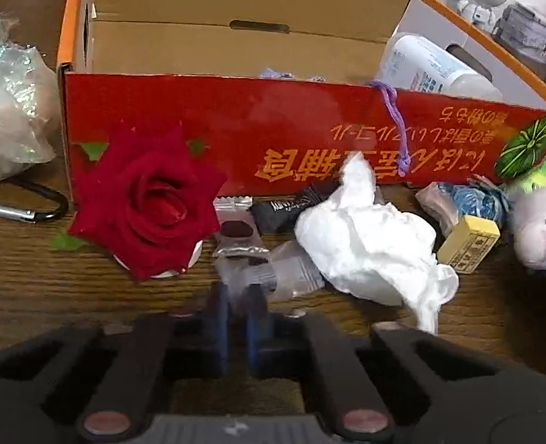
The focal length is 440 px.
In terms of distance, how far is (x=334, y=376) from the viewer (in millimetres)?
76

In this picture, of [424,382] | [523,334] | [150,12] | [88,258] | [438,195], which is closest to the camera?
[424,382]

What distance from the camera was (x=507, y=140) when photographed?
25.7cm

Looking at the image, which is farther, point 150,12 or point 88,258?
point 150,12

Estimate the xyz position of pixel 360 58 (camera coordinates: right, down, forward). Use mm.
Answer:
(86, -153, 394)

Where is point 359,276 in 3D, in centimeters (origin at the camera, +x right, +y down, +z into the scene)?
(3.5, 2.2, 17.5)

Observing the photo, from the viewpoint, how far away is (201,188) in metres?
0.161

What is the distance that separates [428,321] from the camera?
0.159 m

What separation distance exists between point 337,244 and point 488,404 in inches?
4.68

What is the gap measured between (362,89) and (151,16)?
24.3cm

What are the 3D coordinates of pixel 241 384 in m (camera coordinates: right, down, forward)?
(-0.011, 0.060, 0.154)

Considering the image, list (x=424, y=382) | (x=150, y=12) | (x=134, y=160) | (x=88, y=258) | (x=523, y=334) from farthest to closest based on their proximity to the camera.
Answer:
(x=150, y=12)
(x=523, y=334)
(x=88, y=258)
(x=134, y=160)
(x=424, y=382)

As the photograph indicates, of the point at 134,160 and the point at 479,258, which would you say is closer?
the point at 134,160

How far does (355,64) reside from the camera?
0.383 meters

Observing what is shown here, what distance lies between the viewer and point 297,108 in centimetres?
18.7

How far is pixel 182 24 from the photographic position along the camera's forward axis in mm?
356

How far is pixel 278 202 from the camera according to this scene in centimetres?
22.0

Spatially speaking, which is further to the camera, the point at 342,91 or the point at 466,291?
the point at 466,291

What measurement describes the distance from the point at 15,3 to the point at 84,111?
0.299 metres

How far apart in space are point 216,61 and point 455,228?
0.216 m

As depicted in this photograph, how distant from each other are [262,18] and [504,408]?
1.271 ft

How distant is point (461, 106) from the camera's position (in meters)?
0.216

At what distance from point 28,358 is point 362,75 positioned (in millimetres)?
358
